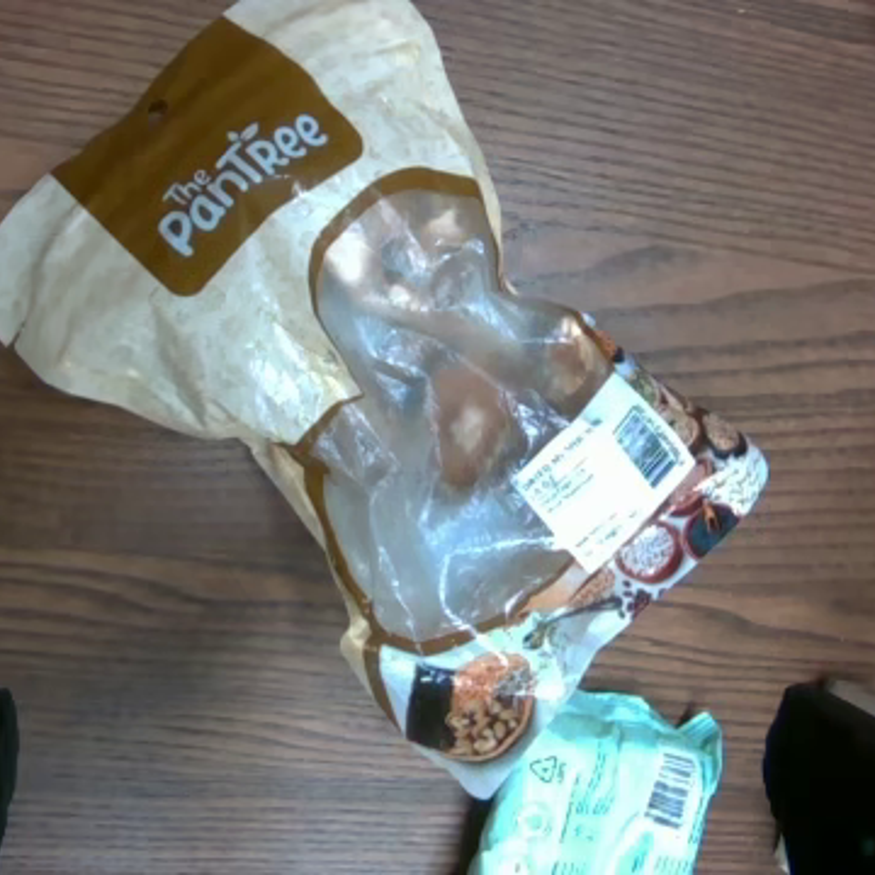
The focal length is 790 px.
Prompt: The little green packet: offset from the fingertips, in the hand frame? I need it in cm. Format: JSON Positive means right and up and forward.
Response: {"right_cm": 7.5, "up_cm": -14.4, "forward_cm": 11.1}

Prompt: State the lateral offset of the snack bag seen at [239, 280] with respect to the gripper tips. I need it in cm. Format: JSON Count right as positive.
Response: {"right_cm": -3.6}

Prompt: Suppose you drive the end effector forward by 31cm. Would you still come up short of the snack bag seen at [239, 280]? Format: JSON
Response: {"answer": false}

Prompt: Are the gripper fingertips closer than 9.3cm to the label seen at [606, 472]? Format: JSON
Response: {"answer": false}

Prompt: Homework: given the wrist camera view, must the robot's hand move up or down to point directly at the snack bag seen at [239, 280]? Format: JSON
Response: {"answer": "up"}

